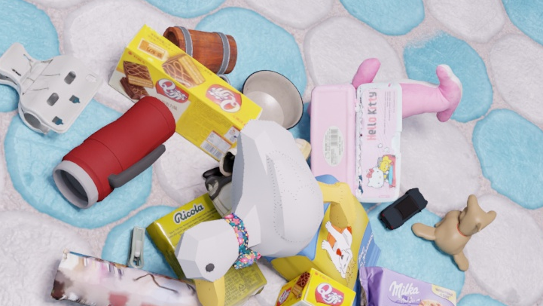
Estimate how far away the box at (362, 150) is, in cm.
116.3
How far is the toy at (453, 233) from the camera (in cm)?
124.7
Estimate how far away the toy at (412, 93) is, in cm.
120.6
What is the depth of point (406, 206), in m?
1.236
